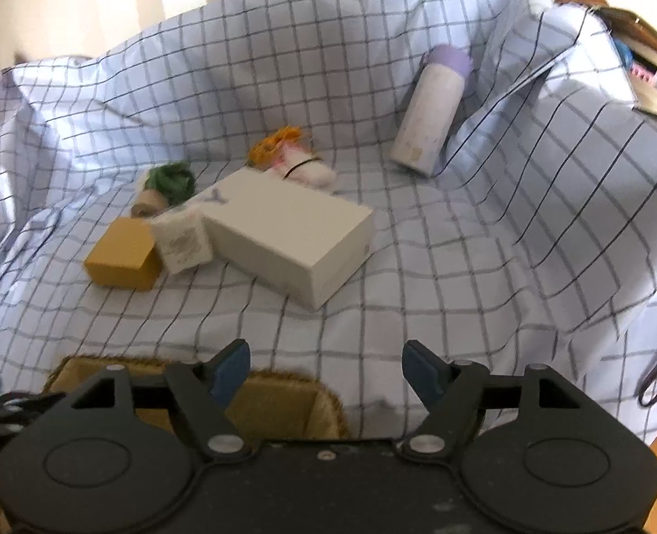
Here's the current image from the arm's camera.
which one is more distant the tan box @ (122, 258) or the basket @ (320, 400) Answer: The tan box, it's more distant.
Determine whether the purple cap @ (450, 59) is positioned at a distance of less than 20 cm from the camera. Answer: No.
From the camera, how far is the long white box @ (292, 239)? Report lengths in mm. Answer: Estimated at 278 mm.
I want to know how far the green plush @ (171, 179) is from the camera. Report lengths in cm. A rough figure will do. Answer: Its depth is about 39 cm.
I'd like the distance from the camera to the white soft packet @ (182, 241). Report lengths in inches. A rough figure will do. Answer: About 12 in.
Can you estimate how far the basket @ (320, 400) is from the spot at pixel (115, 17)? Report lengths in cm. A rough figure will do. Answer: Approximately 65 cm.
